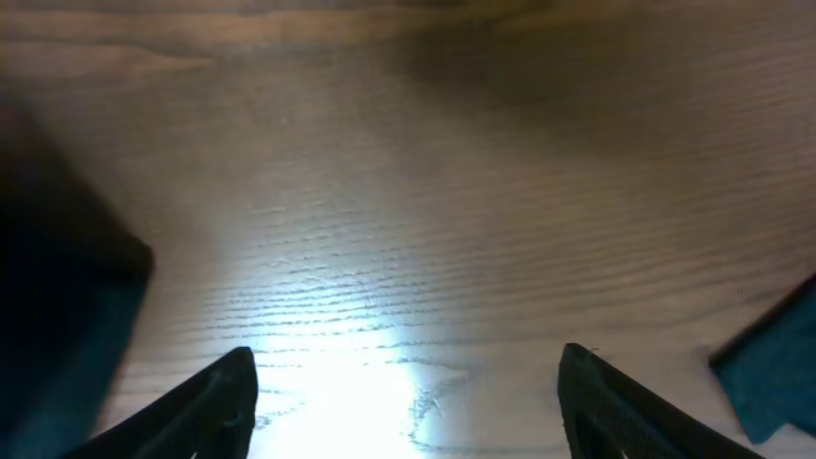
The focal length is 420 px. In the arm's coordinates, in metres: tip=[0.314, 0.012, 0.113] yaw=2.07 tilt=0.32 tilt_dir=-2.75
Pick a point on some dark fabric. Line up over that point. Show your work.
Dark fabric: pixel (763, 367)
Spot straight below the gripper: (396, 267)
Offset right in the picture ≈ 0.203 m
Offset up in the picture ≈ -0.057 m
Picture right, in the arm's axes = (cos(yaw), sin(yaw)) = (cos(2.07), sin(2.07)) = (-0.479, 0.878)
Picture up, in the arm's axes = (-sin(yaw), cos(yaw)) = (-0.878, -0.479)
Move = offset right × picture right + offset up × picture up = 0.203 × (-0.479, 0.878) + (-0.057) × (-0.878, -0.479) = (-0.047, 0.206) m
Target = tip + move = (0.314, 0.012) + (-0.047, 0.206) = (0.267, 0.218) m
Distance to move = √((-0.047)² + 0.206²) = 0.211 m
Lined up before moving (within 0.02 m)? 0.211 ≥ 0.02, so no
